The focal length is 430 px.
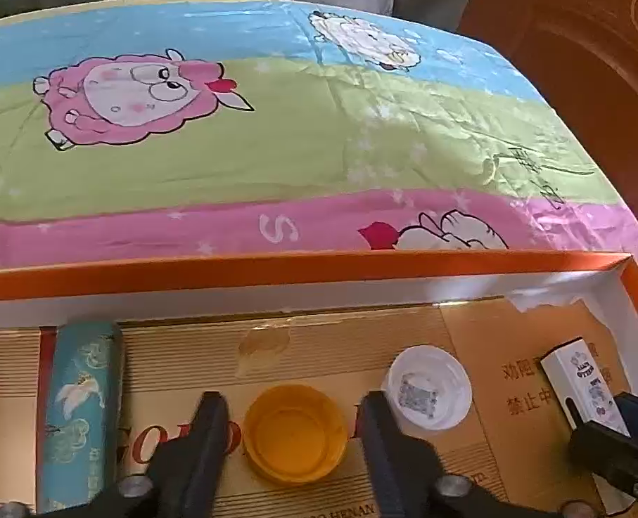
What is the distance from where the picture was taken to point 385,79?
28.5 cm

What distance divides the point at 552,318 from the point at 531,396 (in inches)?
1.78

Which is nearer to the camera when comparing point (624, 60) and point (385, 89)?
point (385, 89)

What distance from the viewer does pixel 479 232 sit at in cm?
20.7

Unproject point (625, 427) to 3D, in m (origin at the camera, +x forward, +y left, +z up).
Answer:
(0.140, -0.133, -0.068)

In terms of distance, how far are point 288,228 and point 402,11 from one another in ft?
4.45

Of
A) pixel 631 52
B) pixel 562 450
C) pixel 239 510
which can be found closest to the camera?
pixel 239 510

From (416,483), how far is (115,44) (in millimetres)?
310

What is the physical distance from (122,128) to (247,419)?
161 mm

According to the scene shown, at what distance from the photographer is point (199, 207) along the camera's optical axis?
0.17 metres

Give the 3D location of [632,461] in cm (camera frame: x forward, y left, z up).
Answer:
(11.0, -11.3, -6.8)

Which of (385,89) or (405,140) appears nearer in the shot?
(405,140)

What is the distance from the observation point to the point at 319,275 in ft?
0.45

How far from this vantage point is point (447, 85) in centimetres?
31.0

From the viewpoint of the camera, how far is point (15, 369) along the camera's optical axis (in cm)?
11.2

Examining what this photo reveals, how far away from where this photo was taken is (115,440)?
0.343ft

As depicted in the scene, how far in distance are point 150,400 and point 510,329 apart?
0.471 feet

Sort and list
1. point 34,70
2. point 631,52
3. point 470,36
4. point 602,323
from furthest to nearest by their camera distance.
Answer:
1. point 470,36
2. point 631,52
3. point 34,70
4. point 602,323

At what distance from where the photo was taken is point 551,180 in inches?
10.50

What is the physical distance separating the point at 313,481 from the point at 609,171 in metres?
0.63

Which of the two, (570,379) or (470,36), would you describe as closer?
(570,379)

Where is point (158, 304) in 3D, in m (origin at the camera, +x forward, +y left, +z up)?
(0.128, 0.050, -0.014)

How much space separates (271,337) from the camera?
143 mm
